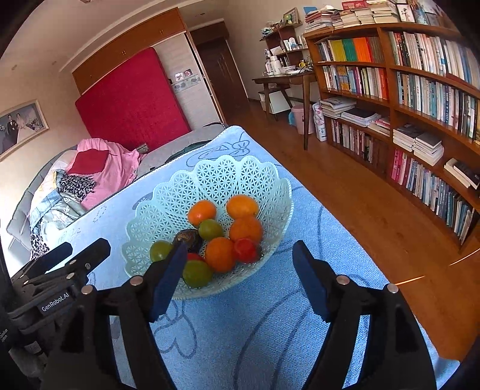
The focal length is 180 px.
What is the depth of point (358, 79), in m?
0.92
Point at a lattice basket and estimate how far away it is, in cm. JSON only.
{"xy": [160, 217], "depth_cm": 26.2}
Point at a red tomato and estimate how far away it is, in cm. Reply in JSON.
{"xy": [245, 249], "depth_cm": 16.5}
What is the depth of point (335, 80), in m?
1.17
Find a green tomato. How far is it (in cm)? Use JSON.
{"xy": [160, 248], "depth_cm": 19.0}
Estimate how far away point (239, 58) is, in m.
3.77
